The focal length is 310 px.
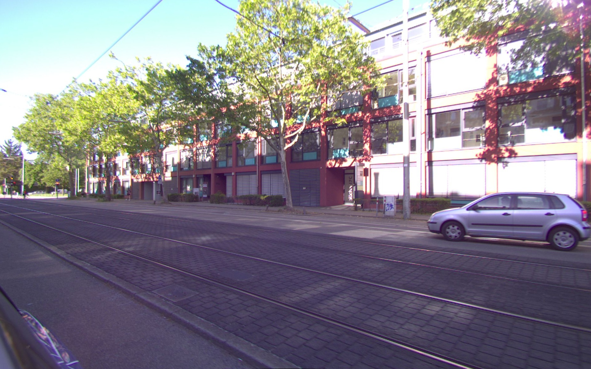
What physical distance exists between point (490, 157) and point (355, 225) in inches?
362

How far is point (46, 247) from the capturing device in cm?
771

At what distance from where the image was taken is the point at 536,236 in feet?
25.6

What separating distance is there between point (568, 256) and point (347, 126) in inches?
680

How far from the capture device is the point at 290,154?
1043 inches

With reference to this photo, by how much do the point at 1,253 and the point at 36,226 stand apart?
18.2 feet

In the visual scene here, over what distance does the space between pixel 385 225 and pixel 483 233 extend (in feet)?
17.9

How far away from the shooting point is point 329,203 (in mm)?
24339

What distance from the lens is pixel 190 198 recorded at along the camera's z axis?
34.3 meters

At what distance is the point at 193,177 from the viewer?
36.4m

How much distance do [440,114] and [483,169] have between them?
4.82m

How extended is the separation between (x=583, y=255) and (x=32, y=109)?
214ft

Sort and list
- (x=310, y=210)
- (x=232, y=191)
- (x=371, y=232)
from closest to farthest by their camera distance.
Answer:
(x=371, y=232) < (x=310, y=210) < (x=232, y=191)

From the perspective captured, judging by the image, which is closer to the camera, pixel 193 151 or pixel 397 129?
pixel 397 129

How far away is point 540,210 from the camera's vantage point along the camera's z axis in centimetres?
781

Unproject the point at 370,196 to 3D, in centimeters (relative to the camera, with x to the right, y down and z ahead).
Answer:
(555, 88, 2152)

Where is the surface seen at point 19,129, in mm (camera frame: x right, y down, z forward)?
(-46580, -9036, 52642)

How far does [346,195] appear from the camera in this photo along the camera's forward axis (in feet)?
86.0

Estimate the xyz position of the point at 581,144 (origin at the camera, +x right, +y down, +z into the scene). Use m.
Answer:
(13.64, -1.75, 14.41)

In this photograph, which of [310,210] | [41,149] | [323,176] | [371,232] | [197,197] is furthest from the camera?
[41,149]

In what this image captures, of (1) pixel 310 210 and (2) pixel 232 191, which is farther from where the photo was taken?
(2) pixel 232 191

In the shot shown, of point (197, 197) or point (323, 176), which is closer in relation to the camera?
point (323, 176)

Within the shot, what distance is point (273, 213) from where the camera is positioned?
20156 millimetres
